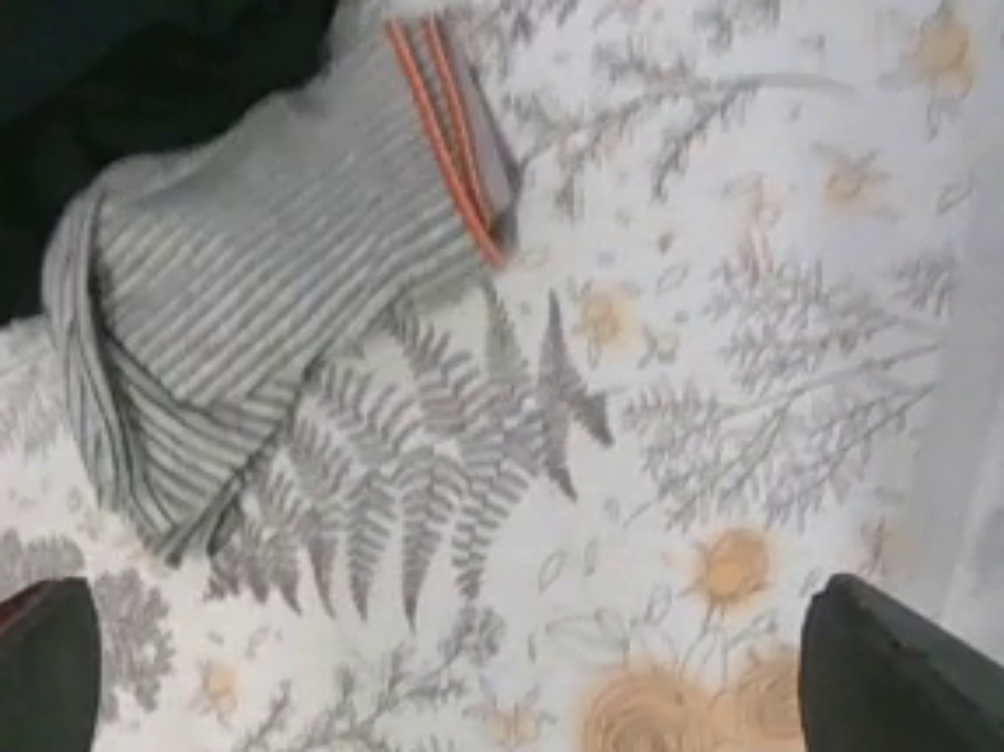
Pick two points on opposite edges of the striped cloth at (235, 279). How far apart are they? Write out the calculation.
Real size: about 17.7 cm
Edge pixels: (77, 431), (456, 68)
Size in pixels = sqrt((456 - 77)^2 + (431 - 68)^2) = 525 px
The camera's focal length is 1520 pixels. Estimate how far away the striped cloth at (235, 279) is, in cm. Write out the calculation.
Depth = focal length * real size / size in pixels = 1520 * 17.7 / 525 = 51.2 cm
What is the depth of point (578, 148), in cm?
44.7
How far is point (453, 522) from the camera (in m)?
0.457
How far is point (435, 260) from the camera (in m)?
0.448
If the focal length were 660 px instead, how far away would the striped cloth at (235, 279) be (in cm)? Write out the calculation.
Depth = focal length * real size / size in pixels = 660 * 17.7 / 525 = 22.3 cm
